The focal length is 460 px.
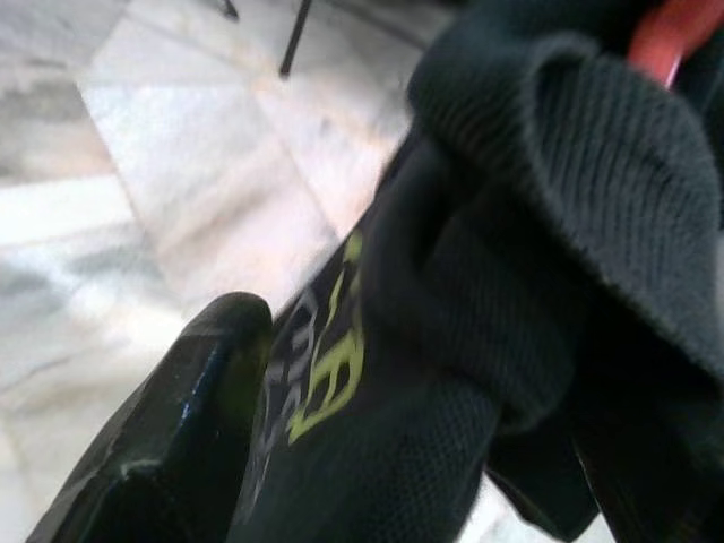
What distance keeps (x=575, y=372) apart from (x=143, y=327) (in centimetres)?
78.0

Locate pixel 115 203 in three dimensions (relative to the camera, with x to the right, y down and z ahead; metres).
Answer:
(-0.453, -0.126, 0.822)

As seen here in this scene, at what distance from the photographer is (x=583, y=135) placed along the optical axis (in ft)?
0.191

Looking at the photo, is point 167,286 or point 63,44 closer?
point 167,286

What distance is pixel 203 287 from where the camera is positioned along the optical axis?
2.588ft

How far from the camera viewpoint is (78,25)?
0.970 metres

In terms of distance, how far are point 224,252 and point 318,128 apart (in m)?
0.360

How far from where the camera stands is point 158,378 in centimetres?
6.6

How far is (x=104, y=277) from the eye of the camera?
2.481ft

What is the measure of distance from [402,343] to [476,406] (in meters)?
0.013

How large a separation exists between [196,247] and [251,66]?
473 mm

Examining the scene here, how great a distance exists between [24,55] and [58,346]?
62.7cm

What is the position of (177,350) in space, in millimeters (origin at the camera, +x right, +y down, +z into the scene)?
(-30, 12, 72)

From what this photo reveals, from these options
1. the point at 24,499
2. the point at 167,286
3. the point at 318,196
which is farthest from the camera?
the point at 318,196

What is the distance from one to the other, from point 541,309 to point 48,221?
92.4 centimetres

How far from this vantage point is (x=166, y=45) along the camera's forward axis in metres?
0.999

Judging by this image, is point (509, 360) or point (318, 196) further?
point (318, 196)

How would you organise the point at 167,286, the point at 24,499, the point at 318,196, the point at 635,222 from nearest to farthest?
the point at 635,222
the point at 24,499
the point at 167,286
the point at 318,196

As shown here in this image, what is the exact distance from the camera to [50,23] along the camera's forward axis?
956 mm

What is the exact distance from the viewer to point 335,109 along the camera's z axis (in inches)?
40.69

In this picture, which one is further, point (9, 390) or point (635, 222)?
point (9, 390)

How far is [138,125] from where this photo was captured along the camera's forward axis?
902mm

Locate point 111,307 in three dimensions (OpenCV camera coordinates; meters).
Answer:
(-0.413, 0.055, 0.736)
